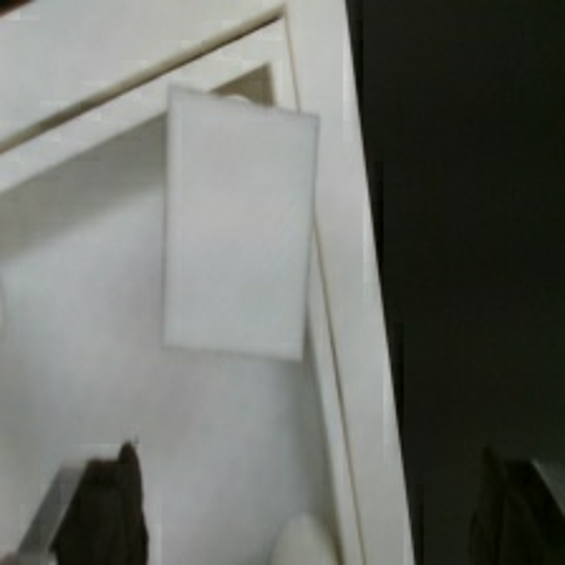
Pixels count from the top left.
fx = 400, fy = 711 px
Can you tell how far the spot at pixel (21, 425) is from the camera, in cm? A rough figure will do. 17 cm
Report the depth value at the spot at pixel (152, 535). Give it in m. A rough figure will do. 0.18 m
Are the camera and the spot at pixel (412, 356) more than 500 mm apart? no
